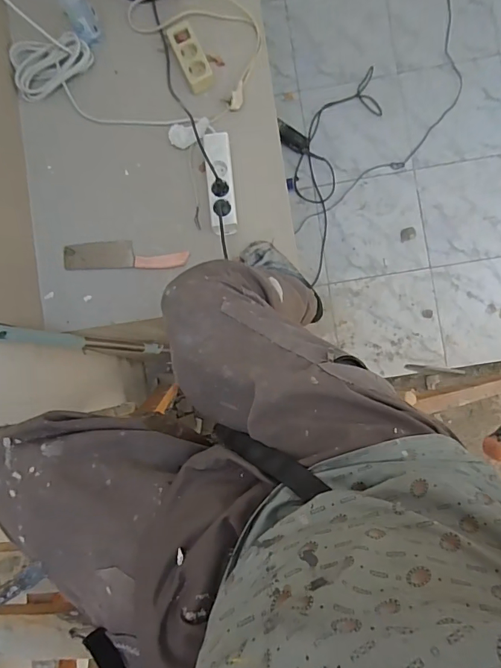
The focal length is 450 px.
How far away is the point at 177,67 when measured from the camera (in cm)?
104.7

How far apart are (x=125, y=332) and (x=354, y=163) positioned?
1.220 meters

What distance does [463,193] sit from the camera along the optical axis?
1775 mm

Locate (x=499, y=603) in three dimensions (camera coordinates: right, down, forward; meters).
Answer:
(0.147, 0.160, 0.249)

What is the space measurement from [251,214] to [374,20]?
136.2 centimetres

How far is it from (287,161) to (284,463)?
1.619 m

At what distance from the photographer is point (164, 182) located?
1048 mm

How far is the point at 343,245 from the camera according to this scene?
1.790 meters

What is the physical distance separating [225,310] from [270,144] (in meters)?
0.638

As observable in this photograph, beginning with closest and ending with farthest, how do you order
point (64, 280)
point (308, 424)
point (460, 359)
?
point (308, 424), point (64, 280), point (460, 359)

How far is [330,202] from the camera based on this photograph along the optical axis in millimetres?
1807

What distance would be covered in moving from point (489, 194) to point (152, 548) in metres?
1.839

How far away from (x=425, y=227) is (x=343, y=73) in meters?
0.680

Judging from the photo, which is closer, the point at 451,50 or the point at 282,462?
the point at 282,462

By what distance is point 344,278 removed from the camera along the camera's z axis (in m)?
1.779

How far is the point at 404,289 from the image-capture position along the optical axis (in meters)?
1.749

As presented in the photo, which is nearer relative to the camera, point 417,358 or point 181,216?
point 181,216

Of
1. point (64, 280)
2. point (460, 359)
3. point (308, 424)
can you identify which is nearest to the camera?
point (308, 424)

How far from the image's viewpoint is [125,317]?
40.00 inches

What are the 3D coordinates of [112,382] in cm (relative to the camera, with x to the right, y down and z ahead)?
(-41.7, 15.2, 135.5)

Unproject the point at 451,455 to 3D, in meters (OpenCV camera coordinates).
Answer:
(0.183, 0.111, 0.397)

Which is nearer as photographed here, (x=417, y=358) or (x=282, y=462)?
(x=282, y=462)

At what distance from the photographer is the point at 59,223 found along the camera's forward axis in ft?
3.398
